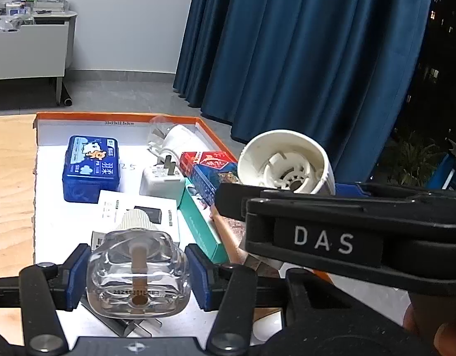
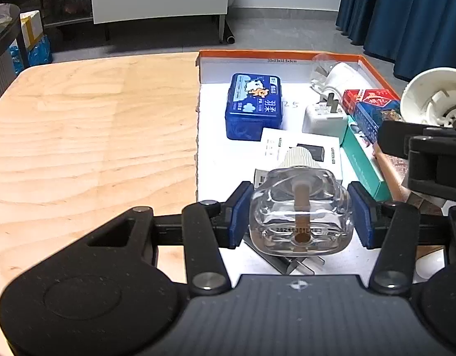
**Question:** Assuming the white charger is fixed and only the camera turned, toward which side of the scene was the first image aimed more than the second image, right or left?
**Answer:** Right.

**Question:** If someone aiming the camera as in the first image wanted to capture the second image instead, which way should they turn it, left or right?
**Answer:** Left.

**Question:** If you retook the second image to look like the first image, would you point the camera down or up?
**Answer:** Up.

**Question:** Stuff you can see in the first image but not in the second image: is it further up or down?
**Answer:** Up.

